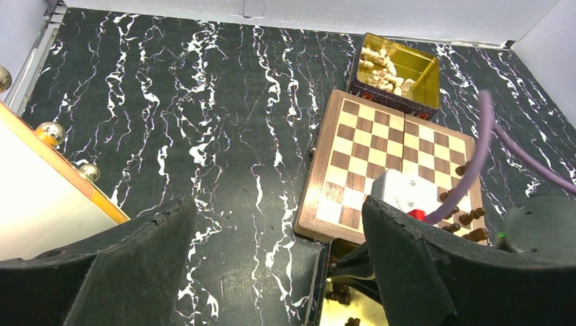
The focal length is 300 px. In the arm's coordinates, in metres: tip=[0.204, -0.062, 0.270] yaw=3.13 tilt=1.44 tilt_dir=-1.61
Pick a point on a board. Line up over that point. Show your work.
Board: pixel (361, 137)
Where the gripper would land: (240, 289)
Error right in the image: about 0.184 m
Error up in the image: about 0.244 m
Image right, in the arm's axes = (cos(yaw), sin(yaw)) = (cos(3.13), sin(3.13)) = (-1.000, 0.012)
Image up, in the arm's axes = (-sin(yaw), cos(yaw)) = (-0.012, -1.000)
Move = error right * image right + error up * image up = 0.184 * (-1.000, 0.012) + 0.244 * (-0.012, -1.000) = (-0.187, -0.242) m
Target = tip + move = (0.204, -0.062) + (-0.187, -0.242) = (0.017, -0.304) m
Distance to move = sqrt((-0.187)^2 + (-0.242)^2) = 0.306 m
Lined up to begin with (within 0.02 m)? 0.306 >= 0.02, so no
